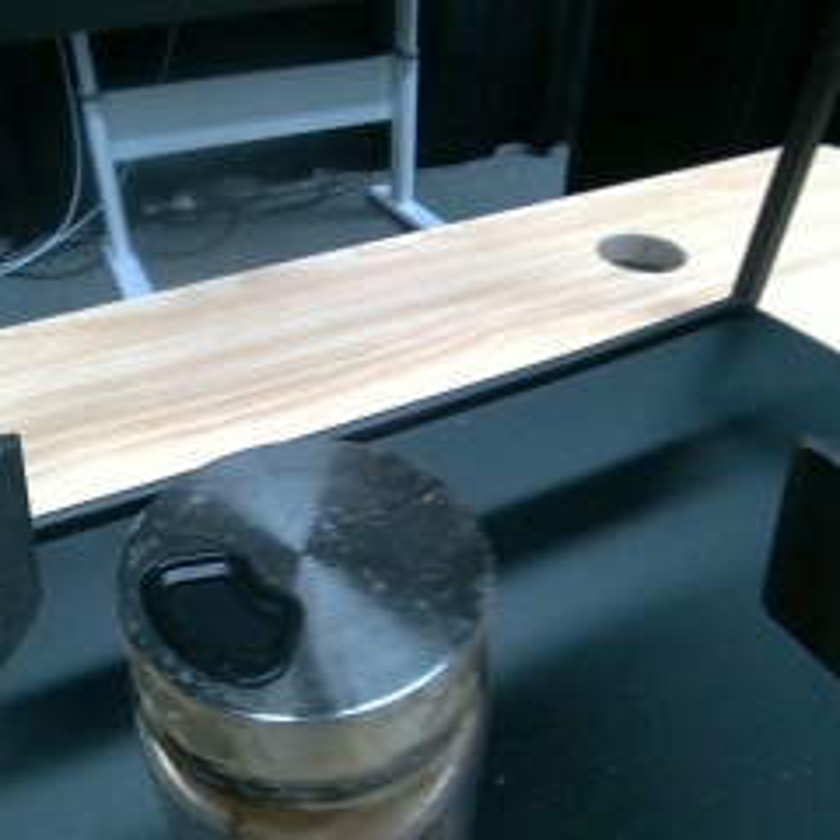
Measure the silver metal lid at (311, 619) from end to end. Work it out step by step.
Physical size: about 4.4 cm
Endpoints: (120, 619), (484, 619)
Size in the image = 484 - 120 = 364 px
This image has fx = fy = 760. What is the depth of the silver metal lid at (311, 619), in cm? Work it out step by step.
Depth = focal length * physical size / size in the image = 760 * 4.4 / 364 = 9.2 cm
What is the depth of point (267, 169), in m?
2.192
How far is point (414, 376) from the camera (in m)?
0.301
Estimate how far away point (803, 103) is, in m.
0.268
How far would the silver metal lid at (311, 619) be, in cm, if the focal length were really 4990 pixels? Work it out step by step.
Depth = focal length * physical size / size in the image = 4990 * 4.4 / 364 = 60.3 cm
